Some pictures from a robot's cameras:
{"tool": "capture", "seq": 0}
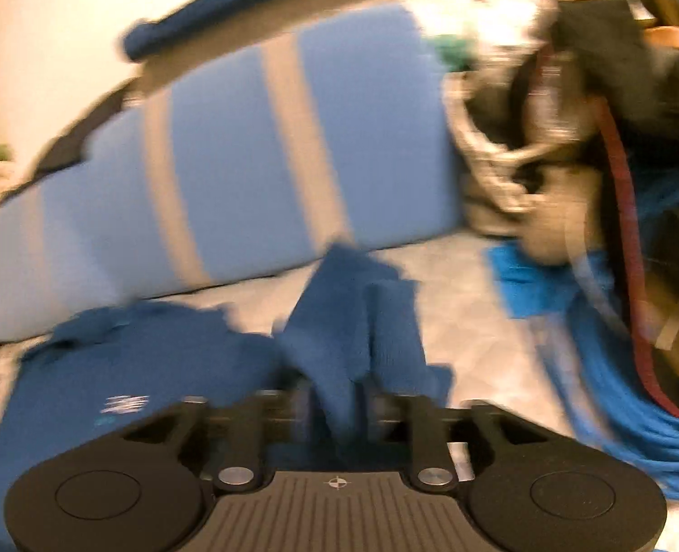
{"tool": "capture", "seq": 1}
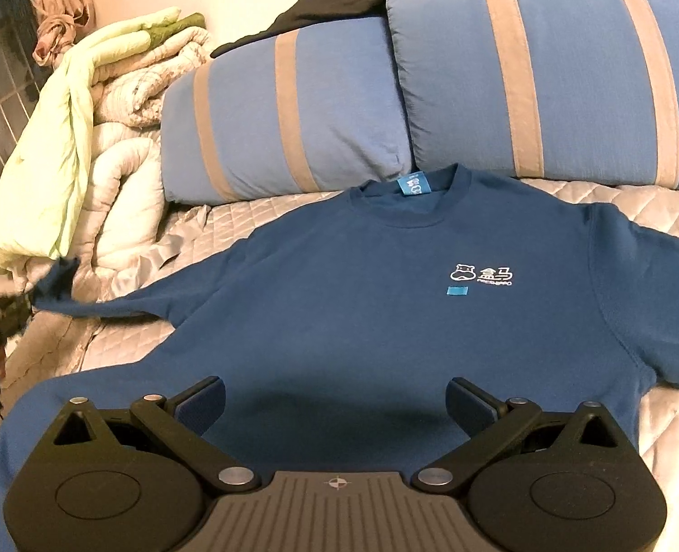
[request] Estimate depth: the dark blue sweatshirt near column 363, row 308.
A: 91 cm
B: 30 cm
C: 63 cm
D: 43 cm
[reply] B
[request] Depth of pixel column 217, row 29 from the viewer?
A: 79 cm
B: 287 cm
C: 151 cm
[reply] A
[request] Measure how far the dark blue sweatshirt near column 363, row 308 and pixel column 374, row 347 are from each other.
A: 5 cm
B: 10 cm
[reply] A
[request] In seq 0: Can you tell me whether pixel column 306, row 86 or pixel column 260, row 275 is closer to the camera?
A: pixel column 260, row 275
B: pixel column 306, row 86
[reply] B
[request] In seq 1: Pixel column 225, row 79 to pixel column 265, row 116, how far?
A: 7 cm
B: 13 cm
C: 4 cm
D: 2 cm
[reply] B
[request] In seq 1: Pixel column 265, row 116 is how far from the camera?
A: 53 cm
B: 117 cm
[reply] A
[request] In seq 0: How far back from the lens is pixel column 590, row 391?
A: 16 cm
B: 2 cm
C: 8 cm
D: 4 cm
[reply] A
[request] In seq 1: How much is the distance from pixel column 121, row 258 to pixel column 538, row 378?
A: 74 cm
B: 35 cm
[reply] A
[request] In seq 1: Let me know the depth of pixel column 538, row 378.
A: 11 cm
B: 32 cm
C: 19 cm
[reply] C
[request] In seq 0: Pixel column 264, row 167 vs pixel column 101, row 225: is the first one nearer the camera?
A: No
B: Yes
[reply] B
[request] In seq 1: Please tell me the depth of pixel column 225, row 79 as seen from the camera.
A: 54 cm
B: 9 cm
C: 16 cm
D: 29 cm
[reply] A
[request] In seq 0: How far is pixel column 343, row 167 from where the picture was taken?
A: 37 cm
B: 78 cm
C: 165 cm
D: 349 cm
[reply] A
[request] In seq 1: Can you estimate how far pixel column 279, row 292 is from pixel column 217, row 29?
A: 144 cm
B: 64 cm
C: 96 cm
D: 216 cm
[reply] C
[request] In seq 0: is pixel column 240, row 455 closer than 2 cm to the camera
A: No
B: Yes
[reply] A
